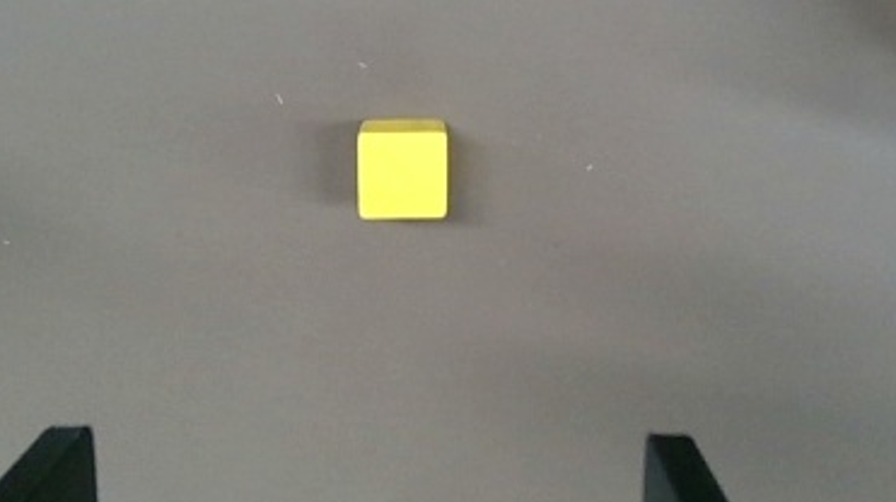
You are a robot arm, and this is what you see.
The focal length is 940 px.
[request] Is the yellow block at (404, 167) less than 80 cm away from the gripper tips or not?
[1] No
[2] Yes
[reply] 2
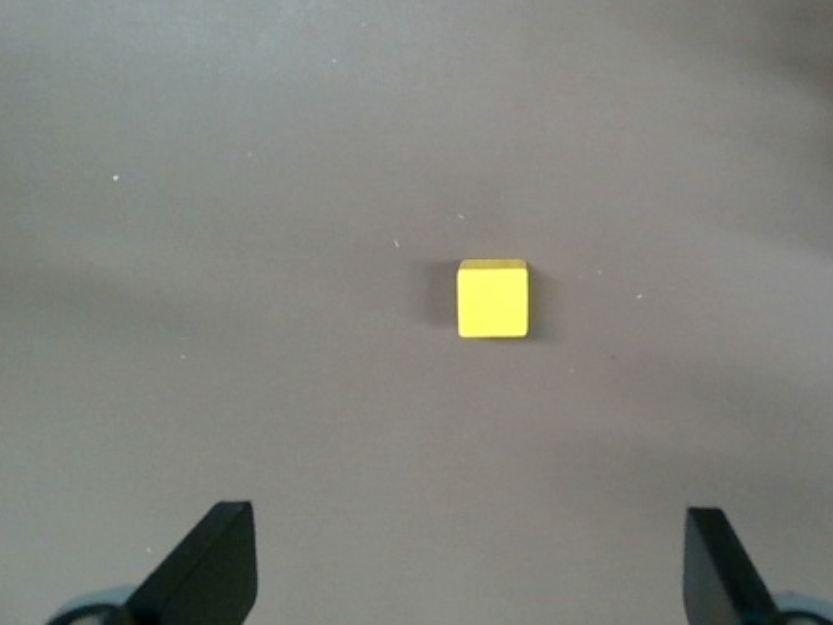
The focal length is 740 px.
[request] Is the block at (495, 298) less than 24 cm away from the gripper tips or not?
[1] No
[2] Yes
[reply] 1
